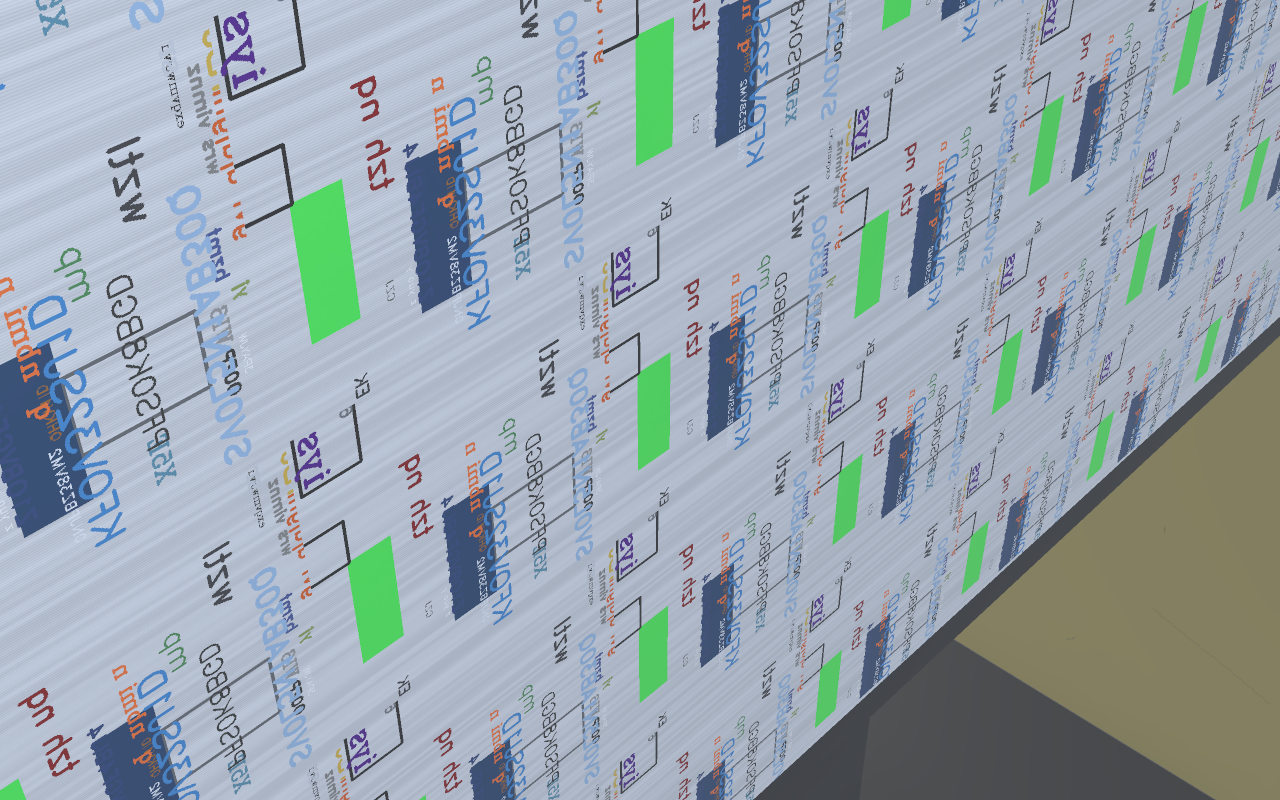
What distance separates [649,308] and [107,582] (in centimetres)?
9.1

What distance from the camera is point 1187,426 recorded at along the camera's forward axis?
60.3cm

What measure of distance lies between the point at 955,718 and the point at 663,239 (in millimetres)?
283

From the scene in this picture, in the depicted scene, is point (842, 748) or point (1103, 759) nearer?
point (842, 748)

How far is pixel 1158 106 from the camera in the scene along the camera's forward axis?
1.170ft

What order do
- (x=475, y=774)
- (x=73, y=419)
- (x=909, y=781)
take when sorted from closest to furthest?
(x=73, y=419) < (x=475, y=774) < (x=909, y=781)

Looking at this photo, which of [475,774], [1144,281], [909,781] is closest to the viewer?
[475,774]

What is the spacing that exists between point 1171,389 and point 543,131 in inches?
11.27

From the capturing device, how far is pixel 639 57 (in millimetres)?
219

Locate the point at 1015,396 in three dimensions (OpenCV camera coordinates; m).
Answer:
(0.084, -0.001, 0.369)

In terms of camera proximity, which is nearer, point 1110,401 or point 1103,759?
point 1110,401

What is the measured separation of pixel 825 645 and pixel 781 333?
97 millimetres

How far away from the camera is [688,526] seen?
285 millimetres

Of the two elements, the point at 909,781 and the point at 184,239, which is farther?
the point at 909,781

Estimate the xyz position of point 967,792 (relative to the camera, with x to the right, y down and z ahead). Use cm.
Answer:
(9.2, 11.0, 46.3)

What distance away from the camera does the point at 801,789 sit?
0.405 metres

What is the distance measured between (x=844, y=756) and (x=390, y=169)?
0.264m

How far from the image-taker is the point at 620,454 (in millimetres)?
259

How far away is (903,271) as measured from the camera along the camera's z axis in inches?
11.90

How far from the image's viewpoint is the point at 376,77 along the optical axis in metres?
0.186

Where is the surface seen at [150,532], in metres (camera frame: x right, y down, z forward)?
(-0.057, 0.015, 0.191)

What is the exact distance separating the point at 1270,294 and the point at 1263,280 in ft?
0.043

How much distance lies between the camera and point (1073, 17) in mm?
308
